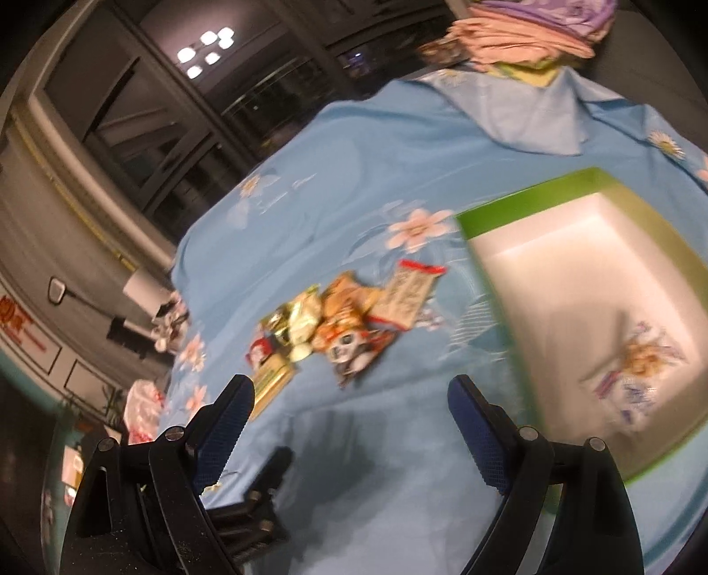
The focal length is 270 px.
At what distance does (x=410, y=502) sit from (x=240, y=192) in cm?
72.8

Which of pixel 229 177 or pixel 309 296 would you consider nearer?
pixel 309 296

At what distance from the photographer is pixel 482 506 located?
143mm

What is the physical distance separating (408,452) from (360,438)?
2.09 inches

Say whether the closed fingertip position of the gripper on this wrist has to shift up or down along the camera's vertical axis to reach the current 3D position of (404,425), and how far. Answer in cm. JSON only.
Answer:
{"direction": "down", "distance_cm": 7.5}

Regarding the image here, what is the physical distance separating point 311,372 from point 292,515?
7.20 inches

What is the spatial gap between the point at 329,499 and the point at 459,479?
0.407ft

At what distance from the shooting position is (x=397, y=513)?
0.569ft

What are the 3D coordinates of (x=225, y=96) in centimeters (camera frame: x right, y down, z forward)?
(-57.4, -93.0, 86.8)

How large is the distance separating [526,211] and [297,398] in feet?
1.140

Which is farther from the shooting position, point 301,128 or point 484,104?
point 301,128

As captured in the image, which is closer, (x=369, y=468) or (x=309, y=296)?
(x=369, y=468)

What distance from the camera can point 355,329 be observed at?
0.950 ft

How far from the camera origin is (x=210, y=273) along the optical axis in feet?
2.267

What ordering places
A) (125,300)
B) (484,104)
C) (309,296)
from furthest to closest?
(125,300) > (484,104) > (309,296)

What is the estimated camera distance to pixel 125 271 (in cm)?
108.0

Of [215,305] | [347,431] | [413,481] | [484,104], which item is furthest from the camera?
[215,305]

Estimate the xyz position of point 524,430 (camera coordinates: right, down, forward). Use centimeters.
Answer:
(5.6, 4.1, 6.8)

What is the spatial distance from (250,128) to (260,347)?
1.122 m

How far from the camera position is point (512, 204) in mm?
234

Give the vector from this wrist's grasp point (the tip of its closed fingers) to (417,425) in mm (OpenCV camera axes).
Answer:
(57, 72, 90)

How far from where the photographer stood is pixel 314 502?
216 mm

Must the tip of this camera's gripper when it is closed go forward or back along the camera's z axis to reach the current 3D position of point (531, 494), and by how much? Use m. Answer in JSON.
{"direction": "back", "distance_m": 0.085}

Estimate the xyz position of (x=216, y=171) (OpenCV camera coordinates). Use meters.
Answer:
(-0.656, -0.634, 1.093)

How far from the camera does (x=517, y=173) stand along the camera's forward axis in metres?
0.352

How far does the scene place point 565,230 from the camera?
24.0cm

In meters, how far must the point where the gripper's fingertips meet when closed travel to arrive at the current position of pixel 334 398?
0.180
